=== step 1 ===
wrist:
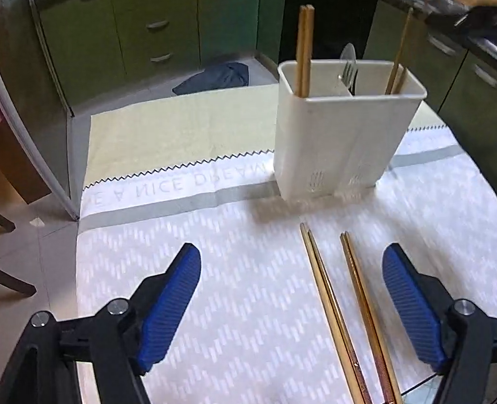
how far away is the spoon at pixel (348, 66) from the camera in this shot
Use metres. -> 0.258 meters.
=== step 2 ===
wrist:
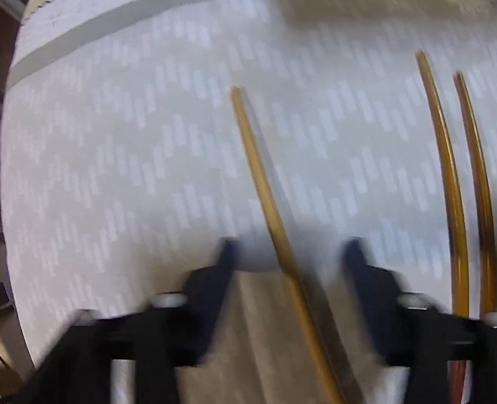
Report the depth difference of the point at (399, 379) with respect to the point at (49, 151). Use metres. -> -0.033 meters.
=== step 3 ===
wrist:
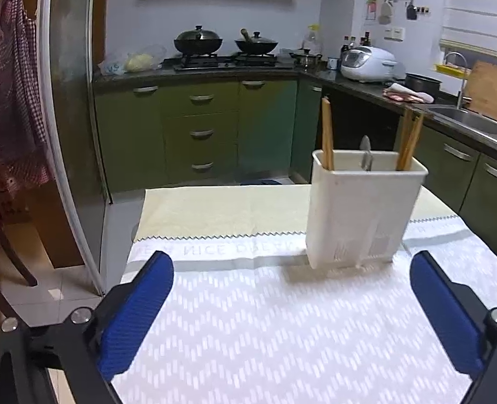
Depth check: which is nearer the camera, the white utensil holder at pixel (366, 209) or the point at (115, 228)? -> The white utensil holder at pixel (366, 209).
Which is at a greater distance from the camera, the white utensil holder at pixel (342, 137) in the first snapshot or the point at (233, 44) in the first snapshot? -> The point at (233, 44) in the first snapshot.
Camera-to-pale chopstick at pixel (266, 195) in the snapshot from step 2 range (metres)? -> 0.131 meters.
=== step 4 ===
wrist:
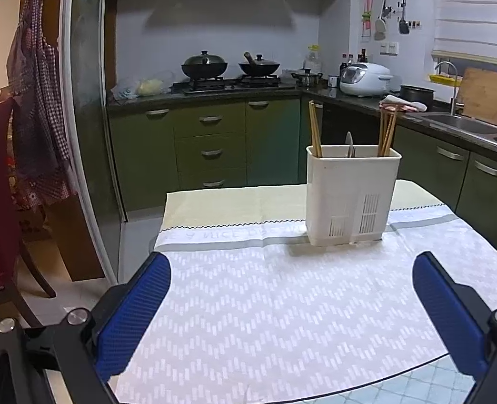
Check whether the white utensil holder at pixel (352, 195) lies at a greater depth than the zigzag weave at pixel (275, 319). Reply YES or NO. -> YES.
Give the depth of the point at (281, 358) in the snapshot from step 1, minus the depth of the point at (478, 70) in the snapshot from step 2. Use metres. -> 0.141 meters.
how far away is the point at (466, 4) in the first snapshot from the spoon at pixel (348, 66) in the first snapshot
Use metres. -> 1.252 meters.
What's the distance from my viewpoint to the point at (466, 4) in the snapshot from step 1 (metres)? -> 0.804 meters.
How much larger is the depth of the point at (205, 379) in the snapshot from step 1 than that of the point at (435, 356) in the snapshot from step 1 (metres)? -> 0.185 meters.
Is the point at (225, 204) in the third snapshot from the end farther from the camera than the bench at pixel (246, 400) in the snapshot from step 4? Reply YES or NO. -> NO.
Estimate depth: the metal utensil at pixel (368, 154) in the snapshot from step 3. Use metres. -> 0.358 meters.
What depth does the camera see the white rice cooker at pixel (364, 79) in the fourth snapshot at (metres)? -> 1.510 meters.
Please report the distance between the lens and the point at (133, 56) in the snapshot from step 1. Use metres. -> 1.465 meters.
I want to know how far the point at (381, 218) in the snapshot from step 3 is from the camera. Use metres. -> 0.351 meters.
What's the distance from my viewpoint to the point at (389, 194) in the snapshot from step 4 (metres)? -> 0.435 meters.
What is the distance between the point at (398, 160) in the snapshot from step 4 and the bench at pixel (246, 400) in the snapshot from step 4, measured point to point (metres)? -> 0.388 meters.
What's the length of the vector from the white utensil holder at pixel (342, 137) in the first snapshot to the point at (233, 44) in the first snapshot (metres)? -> 1.752 meters.
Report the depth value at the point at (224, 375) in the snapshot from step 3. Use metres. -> 0.270 meters.
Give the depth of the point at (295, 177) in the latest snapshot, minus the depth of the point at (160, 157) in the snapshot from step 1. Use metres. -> 1.820 meters.
